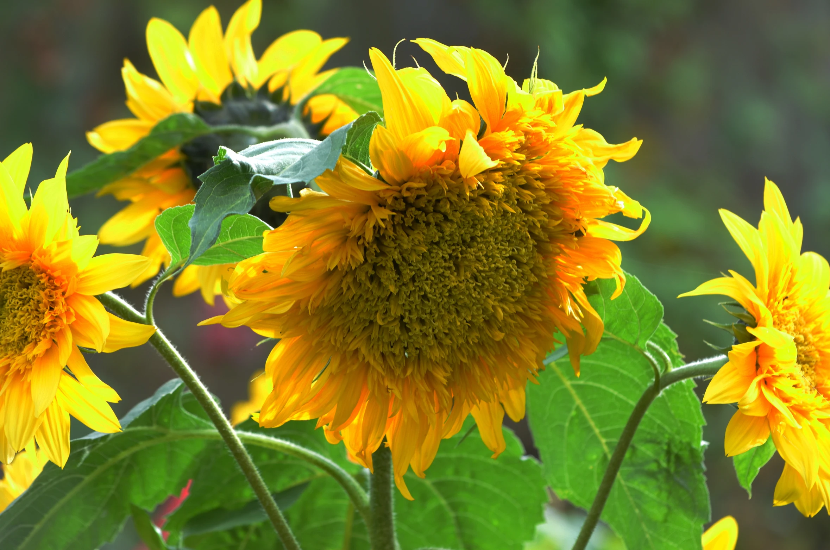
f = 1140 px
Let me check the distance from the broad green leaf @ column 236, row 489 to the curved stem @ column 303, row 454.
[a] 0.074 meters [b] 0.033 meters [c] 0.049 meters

a

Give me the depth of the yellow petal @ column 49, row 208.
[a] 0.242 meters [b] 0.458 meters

b

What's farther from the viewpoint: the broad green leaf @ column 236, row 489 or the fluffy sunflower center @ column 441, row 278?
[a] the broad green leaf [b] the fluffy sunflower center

a

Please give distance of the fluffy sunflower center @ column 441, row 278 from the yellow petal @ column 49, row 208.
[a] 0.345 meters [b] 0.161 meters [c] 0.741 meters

b

